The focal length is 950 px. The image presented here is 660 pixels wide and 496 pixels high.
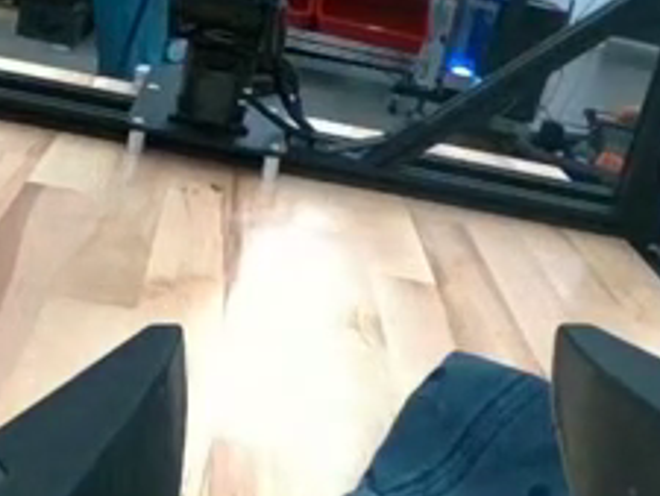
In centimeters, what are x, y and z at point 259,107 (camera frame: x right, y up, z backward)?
(-6.2, 12.3, -82.4)

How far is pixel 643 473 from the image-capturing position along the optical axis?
0.282 ft

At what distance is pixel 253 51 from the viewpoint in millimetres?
763

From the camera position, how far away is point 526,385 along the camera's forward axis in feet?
1.35

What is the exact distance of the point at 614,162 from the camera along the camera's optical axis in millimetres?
901

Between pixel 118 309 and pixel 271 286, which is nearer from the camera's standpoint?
pixel 118 309

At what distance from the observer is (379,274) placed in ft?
2.12

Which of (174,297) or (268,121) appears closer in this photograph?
(174,297)

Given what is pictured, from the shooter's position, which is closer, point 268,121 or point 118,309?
point 118,309

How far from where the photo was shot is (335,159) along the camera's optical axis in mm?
809

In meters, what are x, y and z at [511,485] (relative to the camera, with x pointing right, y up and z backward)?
(0.074, -0.097, -0.395)

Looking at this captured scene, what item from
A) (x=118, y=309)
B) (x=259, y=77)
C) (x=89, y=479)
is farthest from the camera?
(x=259, y=77)

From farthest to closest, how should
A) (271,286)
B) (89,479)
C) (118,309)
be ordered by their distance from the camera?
(271,286) > (118,309) > (89,479)

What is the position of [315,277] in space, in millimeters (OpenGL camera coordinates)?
(-10, -19, -618)

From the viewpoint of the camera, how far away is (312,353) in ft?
1.71

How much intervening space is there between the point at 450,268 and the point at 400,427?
10.71 inches

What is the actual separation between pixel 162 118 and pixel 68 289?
29.2 cm

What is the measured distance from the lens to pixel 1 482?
0.225 feet

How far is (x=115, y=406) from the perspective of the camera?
0.08 m

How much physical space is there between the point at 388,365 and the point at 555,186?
402 mm

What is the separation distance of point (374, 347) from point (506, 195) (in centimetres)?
33.0

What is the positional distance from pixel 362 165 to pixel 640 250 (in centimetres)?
24.8

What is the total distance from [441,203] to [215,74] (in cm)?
21.9
